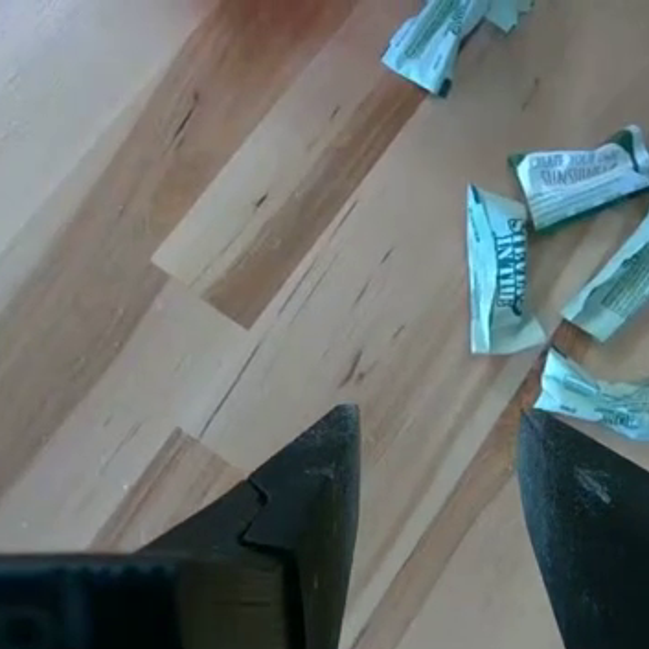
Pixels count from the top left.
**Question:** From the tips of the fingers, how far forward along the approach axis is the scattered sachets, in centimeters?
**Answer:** That'd be 11.0 cm.

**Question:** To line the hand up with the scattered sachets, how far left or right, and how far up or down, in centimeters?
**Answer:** Move 7.4 cm right and 0.3 cm up.

